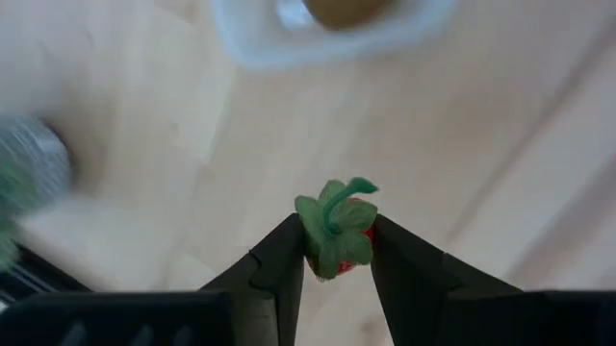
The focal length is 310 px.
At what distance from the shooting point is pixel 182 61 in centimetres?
23.6

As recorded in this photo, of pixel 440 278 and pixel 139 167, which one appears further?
pixel 139 167

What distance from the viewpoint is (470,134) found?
198 millimetres

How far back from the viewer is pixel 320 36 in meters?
0.204

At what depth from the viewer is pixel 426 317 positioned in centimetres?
6.4

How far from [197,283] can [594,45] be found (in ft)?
1.117

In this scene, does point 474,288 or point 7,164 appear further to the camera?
point 7,164

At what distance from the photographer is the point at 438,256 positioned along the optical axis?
72mm

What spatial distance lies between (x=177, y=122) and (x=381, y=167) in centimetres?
16.6

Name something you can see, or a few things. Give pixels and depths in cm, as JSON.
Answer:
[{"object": "green leafy cap", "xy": [339, 234], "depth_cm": 9.0}]

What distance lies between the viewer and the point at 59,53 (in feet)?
0.866

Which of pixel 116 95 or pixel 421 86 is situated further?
pixel 116 95

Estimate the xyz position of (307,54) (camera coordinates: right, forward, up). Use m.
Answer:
(-0.002, 0.210, 0.082)

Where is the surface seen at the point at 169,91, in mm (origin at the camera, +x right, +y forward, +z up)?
(-112, 246, 67)

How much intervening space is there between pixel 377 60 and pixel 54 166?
0.283m

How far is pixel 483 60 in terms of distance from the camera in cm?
18.4

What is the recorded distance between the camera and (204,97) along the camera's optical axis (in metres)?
0.239

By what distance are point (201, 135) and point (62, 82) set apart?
0.143 metres
